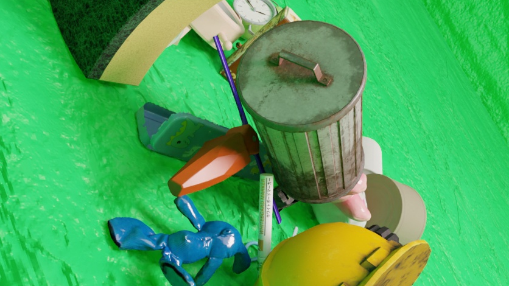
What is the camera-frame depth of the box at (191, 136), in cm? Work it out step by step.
Opposite edges: (136, 124), (255, 161)
Physical size across the line of sight ≈ 16.1 cm
Apparent size = sqrt((255 - 136)^2 + (161 - 124)^2) = 125 px
Focal length ≈ 560 px
Depth = focal length * physical size / apparent size = 560 * 16.1 / 125 = 72.1 cm
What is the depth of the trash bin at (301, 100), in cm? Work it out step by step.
Opposite edges: (303, 20), (303, 202)
Physical size across the line of sight ≈ 20.6 cm
Apparent size = 202 - 20 = 182 px
Depth = focal length * physical size / apparent size = 560 * 20.6 / 182 = 63.4 cm
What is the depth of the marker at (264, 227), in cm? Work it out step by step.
Opposite edges: (264, 173), (261, 269)
Physical size across the line of sight ≈ 11.5 cm
Apparent size = sqrt((264 - 261)^2 + (269 - 173)^2) = 96 px
Depth = focal length * physical size / apparent size = 560 * 11.5 / 96 = 67.1 cm
